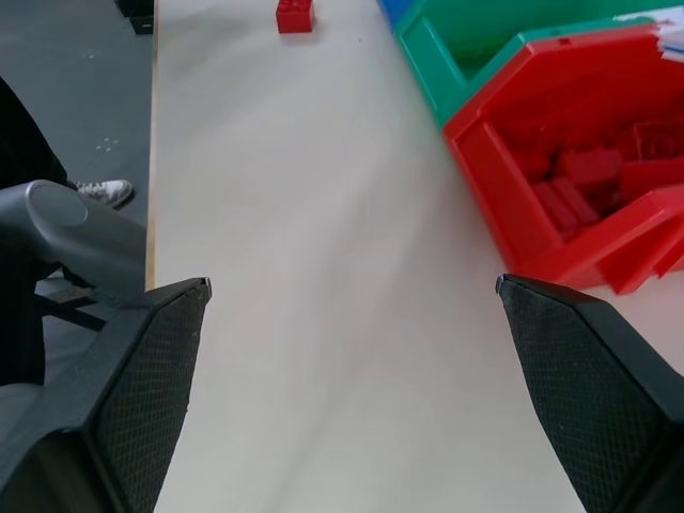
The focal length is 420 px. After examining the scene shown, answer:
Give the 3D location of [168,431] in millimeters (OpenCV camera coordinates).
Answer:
(-29, 31, 74)

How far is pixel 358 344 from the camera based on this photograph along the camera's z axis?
215mm

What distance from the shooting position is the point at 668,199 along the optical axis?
15.9cm

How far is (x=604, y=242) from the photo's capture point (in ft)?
0.572

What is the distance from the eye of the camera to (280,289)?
23.7cm

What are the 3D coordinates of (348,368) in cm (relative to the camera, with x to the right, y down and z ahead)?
(0.7, 5.6, 20.8)

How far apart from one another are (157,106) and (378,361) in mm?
274

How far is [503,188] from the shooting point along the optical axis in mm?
223

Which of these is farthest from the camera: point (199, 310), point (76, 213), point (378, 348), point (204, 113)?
point (76, 213)

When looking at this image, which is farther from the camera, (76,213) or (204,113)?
(76,213)

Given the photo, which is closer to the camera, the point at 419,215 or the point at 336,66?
the point at 419,215

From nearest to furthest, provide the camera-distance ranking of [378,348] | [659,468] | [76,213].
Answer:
[659,468] → [378,348] → [76,213]

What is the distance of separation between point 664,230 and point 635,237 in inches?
0.49

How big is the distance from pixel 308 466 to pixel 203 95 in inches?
11.53

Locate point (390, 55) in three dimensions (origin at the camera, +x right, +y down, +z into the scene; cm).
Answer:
(4.8, -17.2, 36.2)

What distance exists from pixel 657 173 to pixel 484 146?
0.088m

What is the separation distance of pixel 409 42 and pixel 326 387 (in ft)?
0.828

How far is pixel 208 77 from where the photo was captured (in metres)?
0.362

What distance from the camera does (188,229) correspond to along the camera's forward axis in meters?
0.268

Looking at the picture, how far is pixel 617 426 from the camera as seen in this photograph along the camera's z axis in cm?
6.2

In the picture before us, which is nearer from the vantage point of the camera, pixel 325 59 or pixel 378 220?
pixel 378 220

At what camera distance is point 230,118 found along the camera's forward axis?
0.329 meters

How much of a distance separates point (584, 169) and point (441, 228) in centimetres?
8.3
